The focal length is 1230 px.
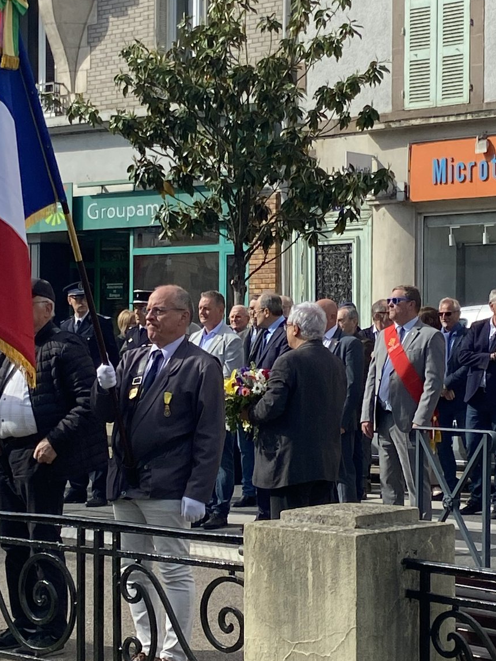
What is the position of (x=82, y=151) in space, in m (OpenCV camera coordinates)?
(-2.87, -3.10, 21.32)

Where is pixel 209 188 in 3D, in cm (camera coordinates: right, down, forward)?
(-51, -187, 1620)

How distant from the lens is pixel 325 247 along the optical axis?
753 inches

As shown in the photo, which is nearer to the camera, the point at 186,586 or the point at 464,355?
the point at 186,586

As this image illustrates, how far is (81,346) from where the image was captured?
6.78 meters

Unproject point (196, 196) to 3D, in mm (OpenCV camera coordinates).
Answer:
(-802, -2087, 19134)

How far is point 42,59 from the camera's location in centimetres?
2213

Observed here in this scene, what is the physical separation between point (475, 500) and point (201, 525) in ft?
8.22

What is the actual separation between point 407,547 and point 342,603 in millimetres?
331

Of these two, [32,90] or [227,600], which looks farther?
[227,600]

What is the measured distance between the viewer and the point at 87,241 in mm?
21878

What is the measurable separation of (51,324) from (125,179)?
1392cm

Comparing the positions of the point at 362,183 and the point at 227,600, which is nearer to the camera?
the point at 227,600

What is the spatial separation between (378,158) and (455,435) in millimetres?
8083

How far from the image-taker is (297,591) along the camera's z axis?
407cm

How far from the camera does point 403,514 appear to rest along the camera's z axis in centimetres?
425

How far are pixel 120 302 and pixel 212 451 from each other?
622 inches

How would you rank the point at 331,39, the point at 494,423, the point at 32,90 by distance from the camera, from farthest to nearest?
the point at 331,39 → the point at 494,423 → the point at 32,90

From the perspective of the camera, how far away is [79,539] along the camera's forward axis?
517 cm

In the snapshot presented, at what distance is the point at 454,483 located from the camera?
11.0 metres

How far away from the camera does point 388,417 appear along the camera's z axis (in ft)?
32.5

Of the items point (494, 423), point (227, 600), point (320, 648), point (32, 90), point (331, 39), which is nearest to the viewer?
point (320, 648)

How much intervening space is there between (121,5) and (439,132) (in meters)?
6.53
